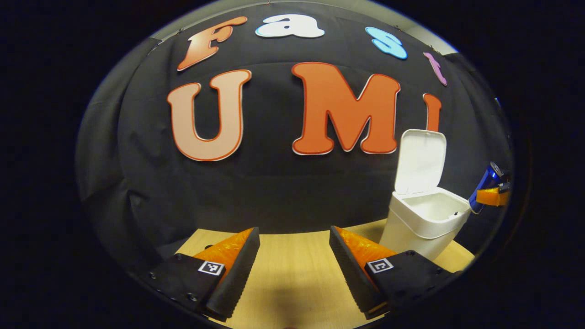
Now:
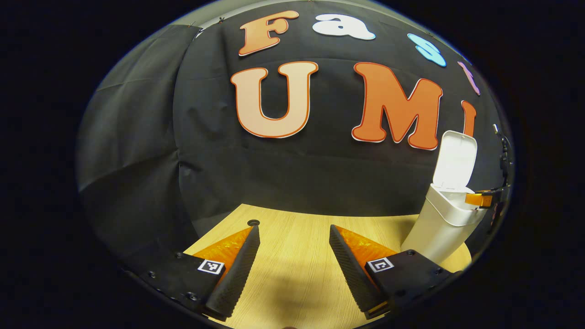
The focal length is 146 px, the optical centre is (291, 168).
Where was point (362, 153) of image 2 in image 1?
[308, 167]
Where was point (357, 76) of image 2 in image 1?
[295, 79]
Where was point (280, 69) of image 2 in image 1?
[212, 82]
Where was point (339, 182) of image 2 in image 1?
[287, 201]
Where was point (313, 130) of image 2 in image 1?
[251, 149]
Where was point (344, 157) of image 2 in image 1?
[287, 174]
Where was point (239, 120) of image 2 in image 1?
[176, 143]
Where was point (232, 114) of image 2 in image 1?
[171, 136]
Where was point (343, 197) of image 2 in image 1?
[295, 216]
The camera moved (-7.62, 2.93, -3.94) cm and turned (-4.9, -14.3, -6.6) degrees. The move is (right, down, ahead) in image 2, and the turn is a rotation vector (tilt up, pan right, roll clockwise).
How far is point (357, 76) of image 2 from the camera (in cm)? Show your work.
Match in image 1: (295, 79)
Lens distortion: too large to triangulate
Depth by eye ≈ 32.2 cm
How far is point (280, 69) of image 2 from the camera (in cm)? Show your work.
Match in image 1: (212, 82)
Lens distortion: too large to triangulate
Depth by eye ≈ 36.6 cm
